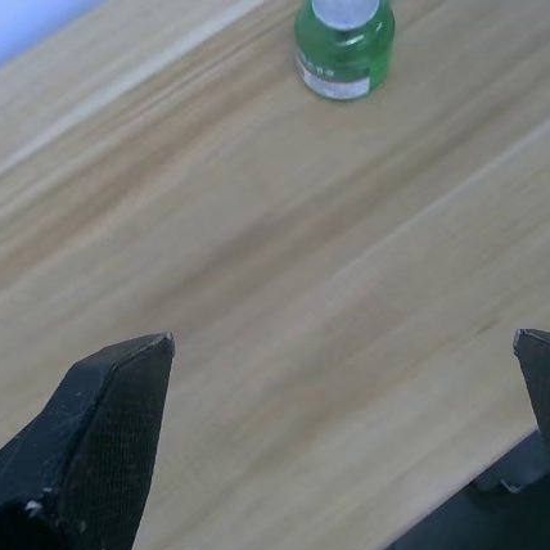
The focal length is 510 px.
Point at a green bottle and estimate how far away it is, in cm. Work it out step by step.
Position in the image: (343, 48)
Opposite edges: (296, 50), (390, 50)
Size in pixels = 390 - 296 = 94 px
True size ≈ 4.0 cm
Depth = focal length · true size / size in pixels = 510 · 4.0 / 94 = 21.7 cm
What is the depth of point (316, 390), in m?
0.218
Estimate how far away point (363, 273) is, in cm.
22.7
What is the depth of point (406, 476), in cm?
20.8
